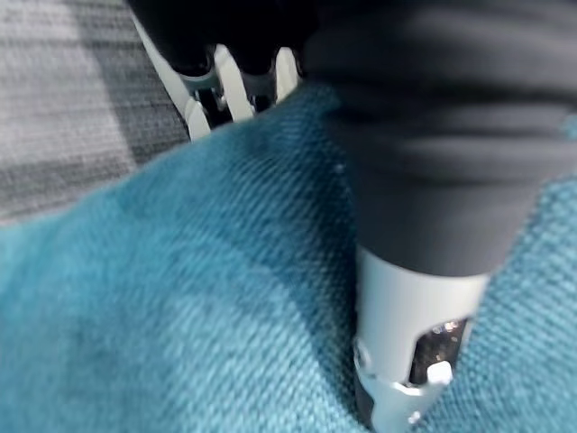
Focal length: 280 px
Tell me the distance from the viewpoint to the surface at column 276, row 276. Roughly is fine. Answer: 8 centimetres
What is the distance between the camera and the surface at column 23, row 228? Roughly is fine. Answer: 10 centimetres
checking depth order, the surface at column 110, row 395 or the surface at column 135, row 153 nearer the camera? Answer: the surface at column 110, row 395
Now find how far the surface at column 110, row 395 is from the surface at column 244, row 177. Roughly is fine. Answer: 7 centimetres
